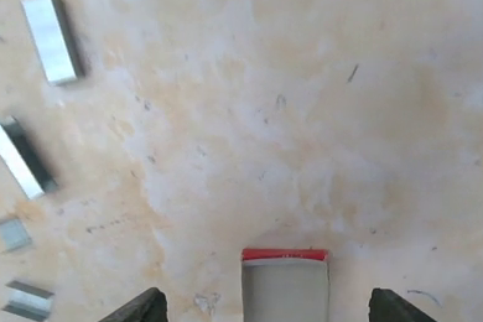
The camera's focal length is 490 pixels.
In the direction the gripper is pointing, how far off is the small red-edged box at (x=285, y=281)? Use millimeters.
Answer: 44
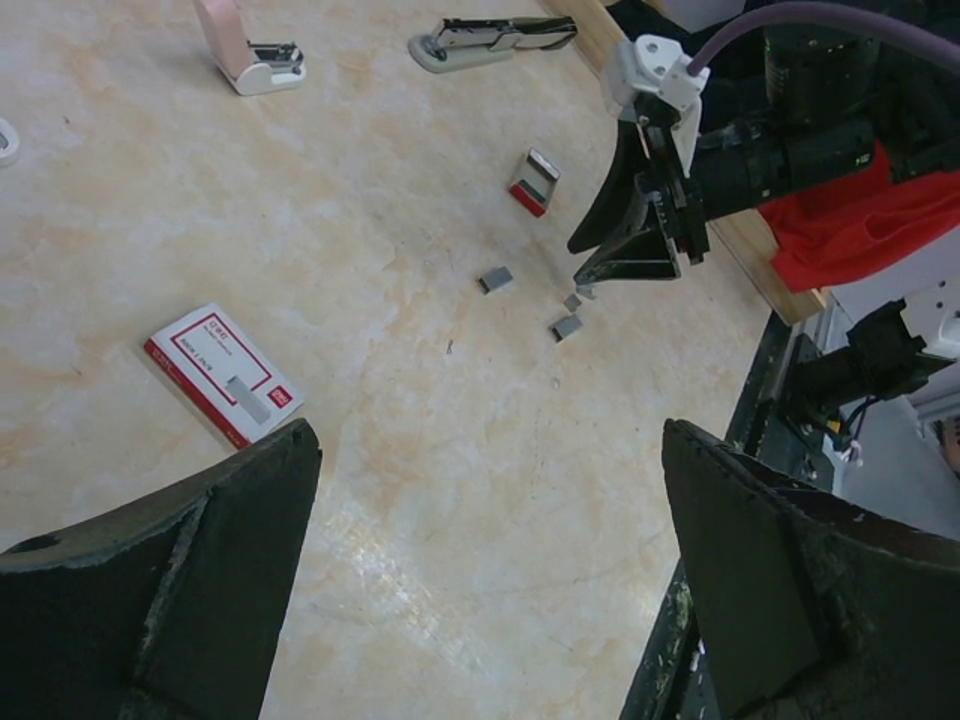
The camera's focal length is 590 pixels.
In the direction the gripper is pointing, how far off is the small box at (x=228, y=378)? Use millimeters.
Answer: 91
